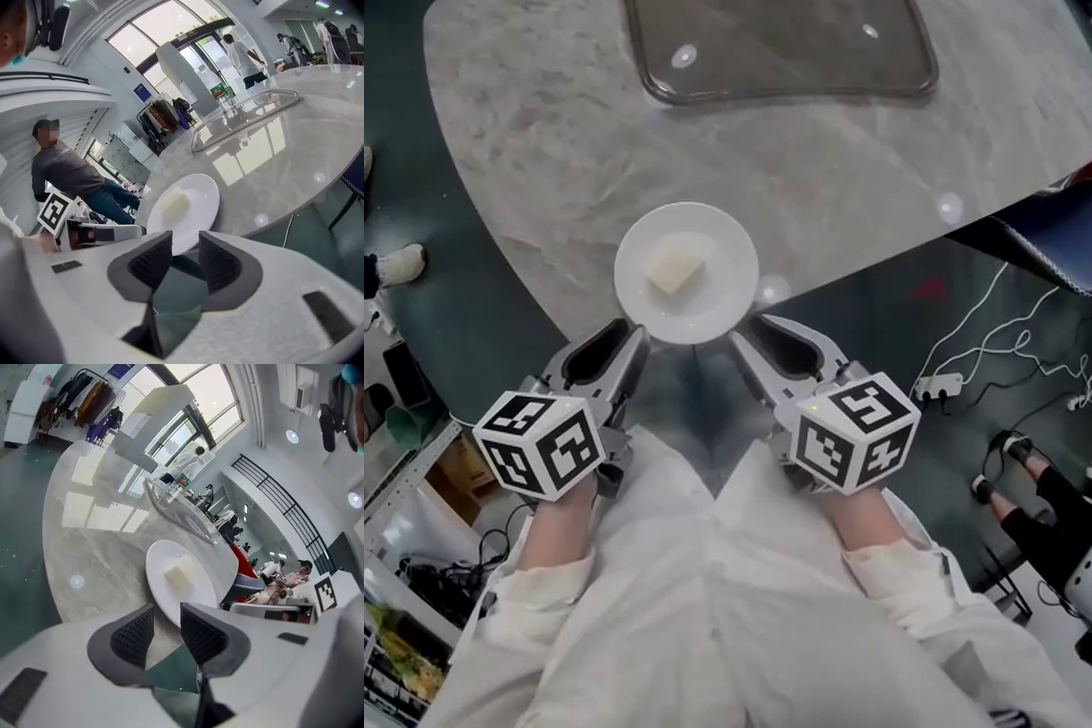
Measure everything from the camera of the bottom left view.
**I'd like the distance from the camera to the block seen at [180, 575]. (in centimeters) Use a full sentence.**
The camera depth at the block seen at [180, 575] is 15.7 cm.

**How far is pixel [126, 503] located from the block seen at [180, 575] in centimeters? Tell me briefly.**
Straight-line distance, pixel [126, 503] to the block seen at [180, 575]: 16.5 cm.

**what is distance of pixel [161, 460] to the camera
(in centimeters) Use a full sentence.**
The estimated depth of pixel [161, 460] from the camera is 309.7 cm.

